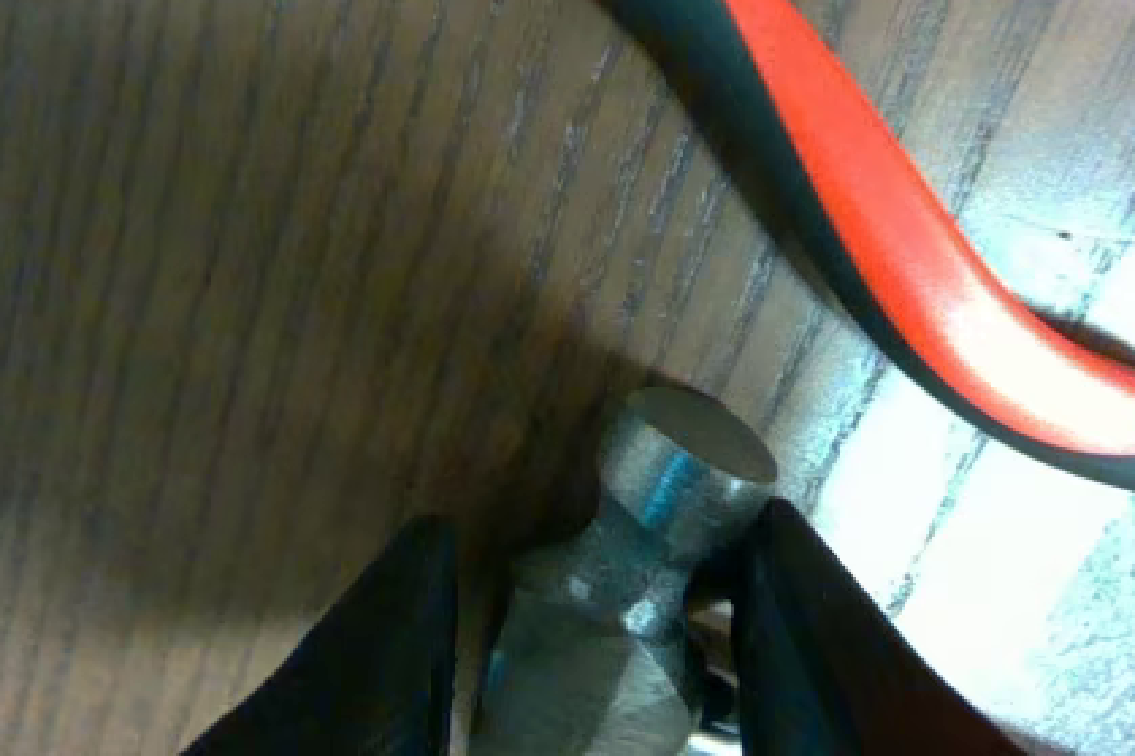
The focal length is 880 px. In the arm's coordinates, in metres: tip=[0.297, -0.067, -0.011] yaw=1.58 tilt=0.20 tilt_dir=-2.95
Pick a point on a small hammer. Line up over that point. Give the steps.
Small hammer: pixel (665, 483)
Where the gripper would land: (548, 587)
Gap right in the image ≈ 0.011 m
Gap up in the image ≈ 0.018 m
Image right, in the arm's axes = (cos(yaw), sin(yaw)) = (cos(1.58), sin(1.58)) = (-0.009, 1.000)
Image up, in the arm's axes = (-sin(yaw), cos(yaw)) = (-1.000, -0.009)
Move = gap right · image right + gap up · image up = 0.011 · (-0.009, 1.000) + 0.018 · (-1.000, -0.009) = (-0.018, 0.011) m
New position = tip + move = (0.297, -0.067) + (-0.018, 0.011) = (0.279, -0.056) m
Distance to move = √((-0.018)² + 0.011²) = 0.021 m
Lined up before the move (within 0.02 m)? 0.021 ≥ 0.02, so no
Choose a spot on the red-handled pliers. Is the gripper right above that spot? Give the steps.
Red-handled pliers: pixel (857, 163)
Where the gripper would land: (548, 587)
Gap right in the image ≈ 0.026 m
Gap up in the image ≈ 0.048 m
Image right, in the arm's axes = (cos(yaw), sin(yaw)) = (cos(1.58), sin(1.58)) = (-0.009, 1.000)
Image up, in the arm's axes = (-sin(yaw), cos(yaw)) = (-1.000, -0.009)
Move = gap right · image right + gap up · image up = 0.026 · (-0.009, 1.000) + 0.048 · (-1.000, -0.009) = (-0.048, 0.026) m
New position = tip + move = (0.297, -0.067) + (-0.048, 0.026) = (0.249, -0.041) m
Distance to move = √((-0.048)² + 0.026²) = 0.055 m
Lined up (within 0.02 m)? 0.055 ≥ 0.02, so no
